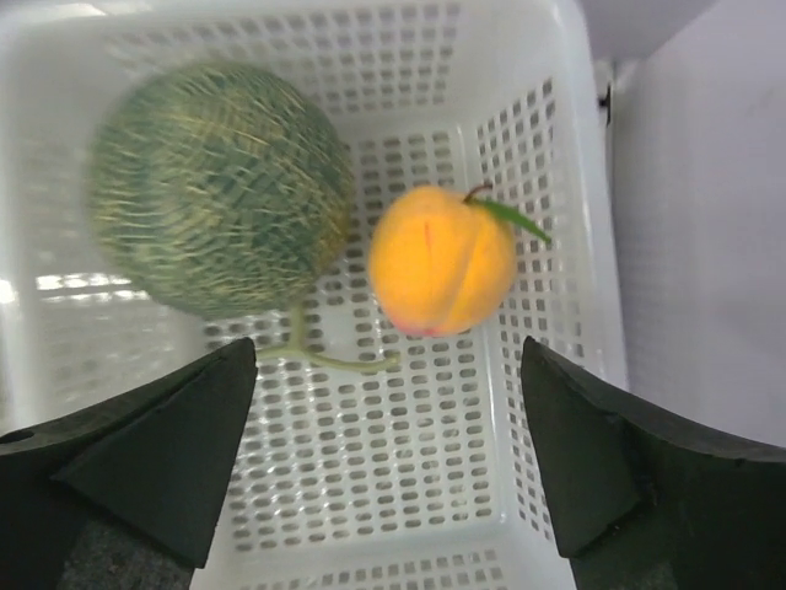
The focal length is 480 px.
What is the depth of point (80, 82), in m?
0.218
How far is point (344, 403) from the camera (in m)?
0.312
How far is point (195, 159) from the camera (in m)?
0.182
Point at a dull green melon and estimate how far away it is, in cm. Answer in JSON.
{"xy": [219, 191], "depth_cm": 18.5}
